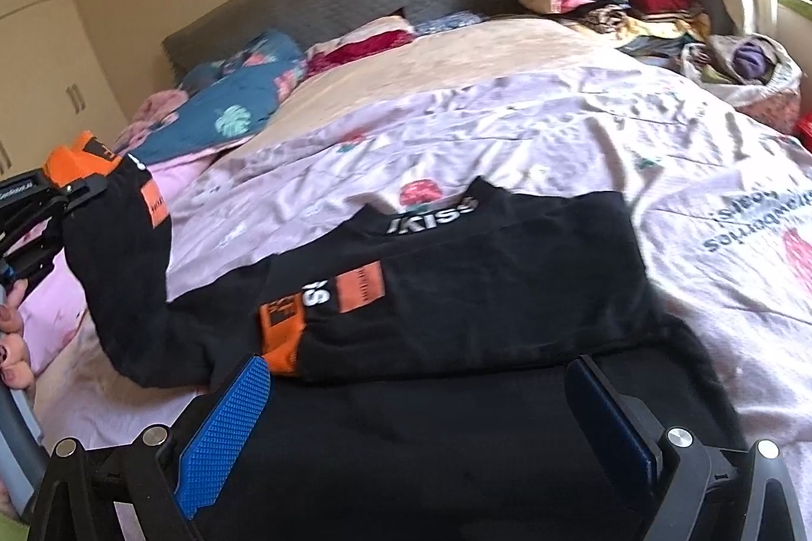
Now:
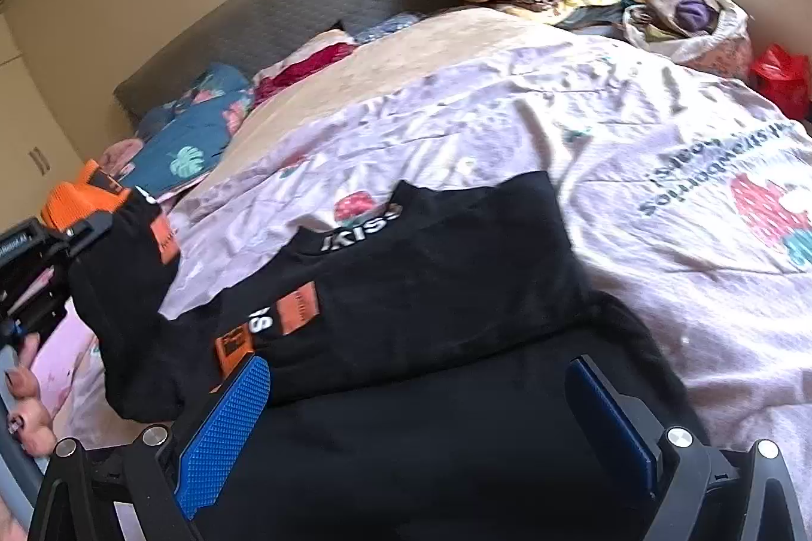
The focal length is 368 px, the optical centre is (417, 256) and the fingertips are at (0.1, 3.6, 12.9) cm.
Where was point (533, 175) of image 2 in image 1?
[609, 194]
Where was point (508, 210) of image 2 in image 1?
[588, 223]
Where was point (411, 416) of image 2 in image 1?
[482, 414]
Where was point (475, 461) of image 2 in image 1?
[549, 464]
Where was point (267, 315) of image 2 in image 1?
[324, 288]
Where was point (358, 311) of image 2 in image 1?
[428, 299]
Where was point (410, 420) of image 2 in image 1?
[480, 417]
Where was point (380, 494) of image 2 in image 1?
[446, 490]
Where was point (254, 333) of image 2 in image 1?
[308, 305]
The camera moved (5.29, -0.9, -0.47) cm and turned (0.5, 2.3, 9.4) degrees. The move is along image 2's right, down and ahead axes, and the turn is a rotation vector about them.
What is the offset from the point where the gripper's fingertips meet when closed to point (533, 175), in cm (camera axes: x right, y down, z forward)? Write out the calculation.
In image 1: (609, 194)
Lens distortion: too large to triangulate
Depth ≈ 32.8 cm
Right of the camera ≈ 10.9 cm
Down from the camera ≈ -7.6 cm
From the fingertips = (right, down, depth) − fingertips = (10.9, -7.6, 32.8) − (0.1, 3.6, 12.9) = (10.8, -11.2, 19.9) cm
Between the fingers? no
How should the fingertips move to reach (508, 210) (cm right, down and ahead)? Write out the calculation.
In image 1: (588, 223)
Lens distortion: too large to triangulate
Depth ≈ 31.3 cm
Right of the camera ≈ 8.0 cm
Down from the camera ≈ -4.0 cm
From the fingertips = (right, down, depth) − fingertips = (8.0, -4.0, 31.3) − (0.1, 3.6, 12.9) = (7.9, -7.6, 18.4) cm
Between the fingers? no
